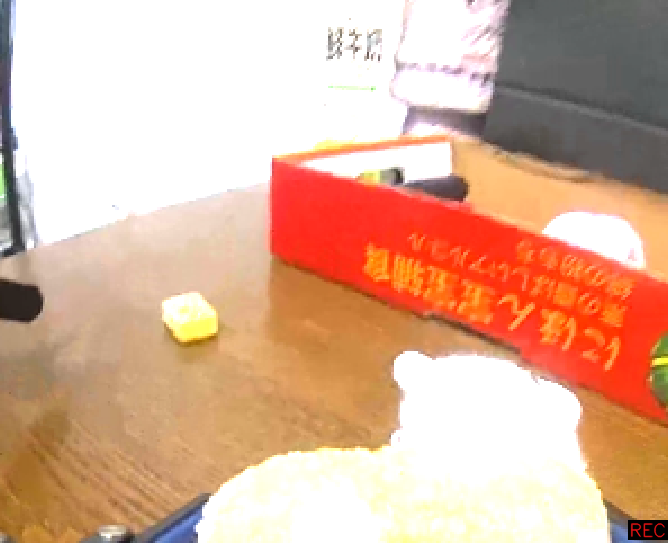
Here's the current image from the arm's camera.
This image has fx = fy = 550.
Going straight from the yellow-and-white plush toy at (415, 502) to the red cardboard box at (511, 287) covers 7.7 inches.
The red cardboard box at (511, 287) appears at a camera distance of 10.4 inches.
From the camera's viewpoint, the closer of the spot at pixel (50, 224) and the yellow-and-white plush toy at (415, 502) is the yellow-and-white plush toy at (415, 502).
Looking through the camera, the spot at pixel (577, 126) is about 18.0 inches away.
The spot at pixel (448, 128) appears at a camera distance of 21.6 inches.
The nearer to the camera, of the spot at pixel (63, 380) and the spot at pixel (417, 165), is the spot at pixel (63, 380).
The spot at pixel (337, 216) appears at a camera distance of 13.0 inches.
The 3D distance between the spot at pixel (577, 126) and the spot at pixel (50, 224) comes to 62.1 inches.
